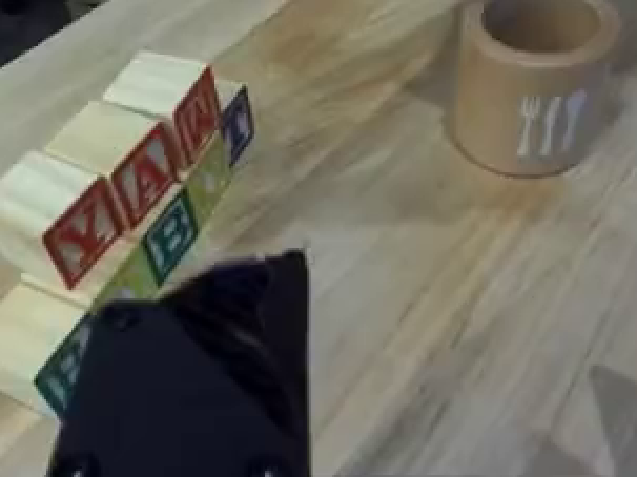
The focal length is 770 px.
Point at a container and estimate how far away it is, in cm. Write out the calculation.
Position in the image: (532, 78)
Endpoints: (456, 71), (613, 90)
Span in pixels = √((613 - 456)² + (90 - 71)²) = 158 px
Physical span ≈ 6.2 cm
Distance = focal length × physical span / span in pixels = 770 × 6.2 / 158 = 30.2 cm
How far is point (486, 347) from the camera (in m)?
0.266
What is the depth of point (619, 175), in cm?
31.4
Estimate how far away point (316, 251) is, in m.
0.300
